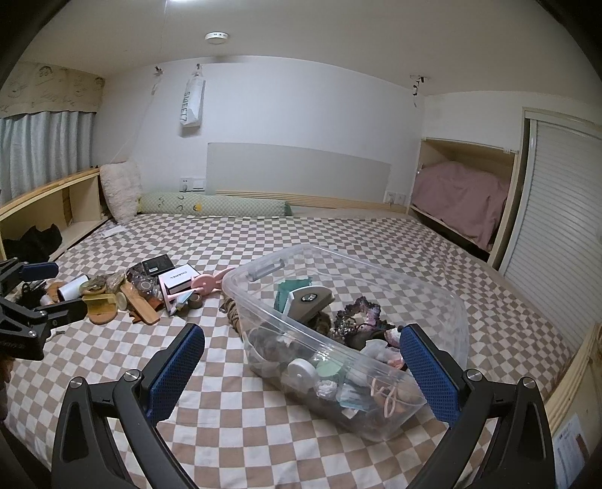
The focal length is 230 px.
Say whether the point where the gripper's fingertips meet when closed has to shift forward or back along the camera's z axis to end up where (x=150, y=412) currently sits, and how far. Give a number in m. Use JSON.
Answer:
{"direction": "back", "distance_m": 0.073}

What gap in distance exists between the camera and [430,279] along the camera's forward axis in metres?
0.821

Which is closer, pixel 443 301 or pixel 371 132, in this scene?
pixel 443 301

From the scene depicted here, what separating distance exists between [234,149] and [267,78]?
47.8cm

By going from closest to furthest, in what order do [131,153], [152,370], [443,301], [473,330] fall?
[152,370]
[443,301]
[473,330]
[131,153]

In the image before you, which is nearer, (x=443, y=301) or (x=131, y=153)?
(x=443, y=301)

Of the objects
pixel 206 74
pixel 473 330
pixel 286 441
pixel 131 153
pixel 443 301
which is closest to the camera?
pixel 286 441

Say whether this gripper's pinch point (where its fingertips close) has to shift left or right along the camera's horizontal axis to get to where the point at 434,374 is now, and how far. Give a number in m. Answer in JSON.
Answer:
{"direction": "right", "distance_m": 0.054}

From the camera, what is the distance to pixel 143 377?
64 mm

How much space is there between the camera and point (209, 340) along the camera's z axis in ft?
1.552

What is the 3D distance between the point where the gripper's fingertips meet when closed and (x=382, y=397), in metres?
0.227

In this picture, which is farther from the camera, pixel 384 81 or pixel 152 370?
pixel 384 81

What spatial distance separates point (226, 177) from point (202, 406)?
1245 mm

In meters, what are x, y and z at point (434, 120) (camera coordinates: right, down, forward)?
(0.878, -0.931, 1.172)

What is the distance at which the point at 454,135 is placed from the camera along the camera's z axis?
1035mm

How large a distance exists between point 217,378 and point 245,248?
606mm

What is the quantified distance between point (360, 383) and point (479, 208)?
1.153 m

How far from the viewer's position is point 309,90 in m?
1.114

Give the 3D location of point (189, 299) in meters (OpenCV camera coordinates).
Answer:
(-0.304, 0.107, 0.559)

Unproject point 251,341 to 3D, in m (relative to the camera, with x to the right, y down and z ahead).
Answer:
(-0.091, 0.145, 0.385)

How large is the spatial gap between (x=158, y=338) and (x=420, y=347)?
0.551m

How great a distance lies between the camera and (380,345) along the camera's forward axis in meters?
0.322

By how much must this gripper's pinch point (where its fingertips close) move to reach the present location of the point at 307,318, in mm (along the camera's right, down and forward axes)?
(6, 76, 305)

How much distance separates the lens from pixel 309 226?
3.994 feet

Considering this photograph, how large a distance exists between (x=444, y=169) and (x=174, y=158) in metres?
1.703

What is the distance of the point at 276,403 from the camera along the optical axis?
0.361 meters

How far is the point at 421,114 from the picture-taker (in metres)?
1.264
